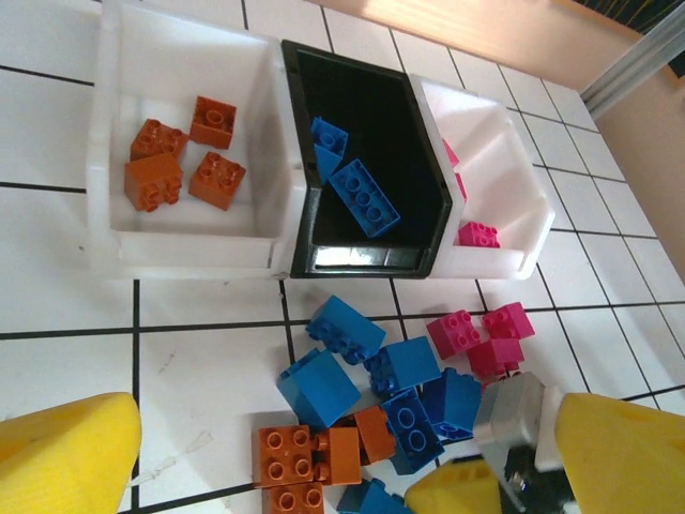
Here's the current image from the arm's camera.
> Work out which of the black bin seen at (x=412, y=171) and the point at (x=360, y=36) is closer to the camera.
The black bin seen at (x=412, y=171) is nearer.
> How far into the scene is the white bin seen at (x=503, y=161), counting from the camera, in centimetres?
42.2cm, roughly.
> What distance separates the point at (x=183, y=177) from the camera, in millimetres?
Around 322mm.
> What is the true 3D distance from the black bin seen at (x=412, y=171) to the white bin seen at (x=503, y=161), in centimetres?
Looks like 12.6cm.
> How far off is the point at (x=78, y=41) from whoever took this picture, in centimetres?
It's about 33.9cm away.
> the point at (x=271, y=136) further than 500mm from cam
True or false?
False.
